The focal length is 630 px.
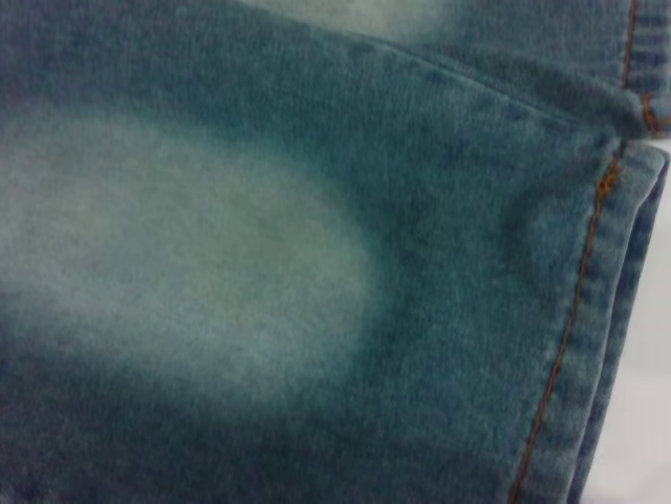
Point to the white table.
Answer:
(641, 440)

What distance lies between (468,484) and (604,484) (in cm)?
4.7

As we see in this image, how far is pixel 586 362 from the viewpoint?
222 millimetres

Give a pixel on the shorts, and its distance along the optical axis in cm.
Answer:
(587,347), 22.3 cm

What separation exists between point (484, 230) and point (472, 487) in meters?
0.091

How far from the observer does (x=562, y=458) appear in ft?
0.700

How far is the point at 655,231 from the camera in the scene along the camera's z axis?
24.0 centimetres

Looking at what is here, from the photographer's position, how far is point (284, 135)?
24.6 centimetres

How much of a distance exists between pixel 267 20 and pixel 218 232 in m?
0.082

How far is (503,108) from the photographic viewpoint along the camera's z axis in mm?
238

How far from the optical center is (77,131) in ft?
0.833

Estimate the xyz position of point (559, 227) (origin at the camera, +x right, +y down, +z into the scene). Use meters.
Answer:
(0.079, -0.010, 0.234)

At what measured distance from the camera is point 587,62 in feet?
0.851

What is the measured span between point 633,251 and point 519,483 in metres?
0.094

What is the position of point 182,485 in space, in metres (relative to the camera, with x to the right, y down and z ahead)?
(-0.054, 0.079, 0.218)

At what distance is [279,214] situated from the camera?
0.245 m
